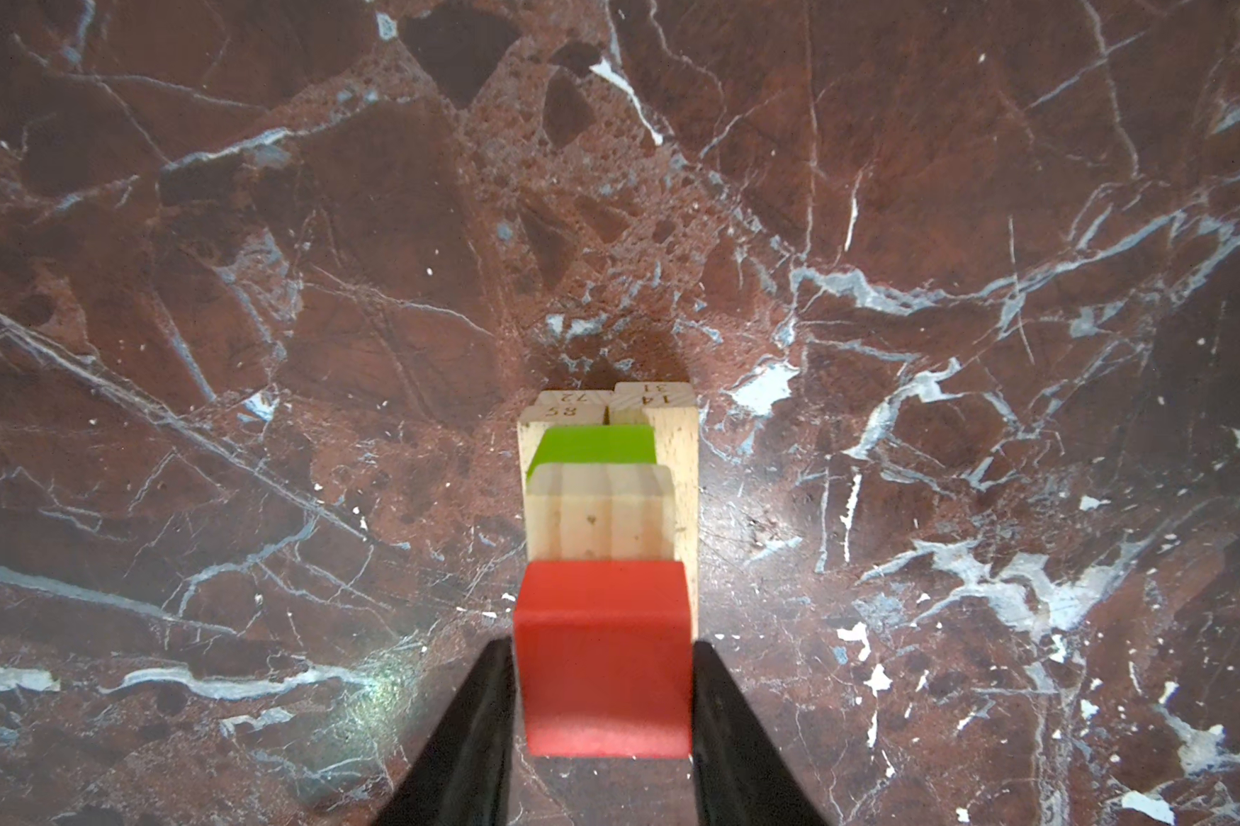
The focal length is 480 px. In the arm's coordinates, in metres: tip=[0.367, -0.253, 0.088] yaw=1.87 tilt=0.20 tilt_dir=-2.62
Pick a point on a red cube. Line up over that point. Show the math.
Red cube: at (603, 668)
Where the gripper would land: (602, 677)
Error right in the picture ≈ 0.000 m
Error up in the picture ≈ 0.010 m
Picture right, in the arm's axes = (cos(yaw), sin(yaw)) = (cos(1.87), sin(1.87)) = (-0.295, 0.956)
Picture up, in the arm's axes = (-sin(yaw), cos(yaw)) = (-0.956, -0.295)
Move = error right · picture right + error up · picture up = 0.000 · (-0.295, 0.956) + 0.010 · (-0.956, -0.295) = (-0.010, -0.003) m
Goal = tip + move = (0.367, -0.253) + (-0.010, -0.003) = (0.357, -0.256) m
Length of the move = √((-0.010)² + (-0.003)²) = 0.010 m
Lined up before moving (within 0.02 m)? 0.010 < 0.02, so yes
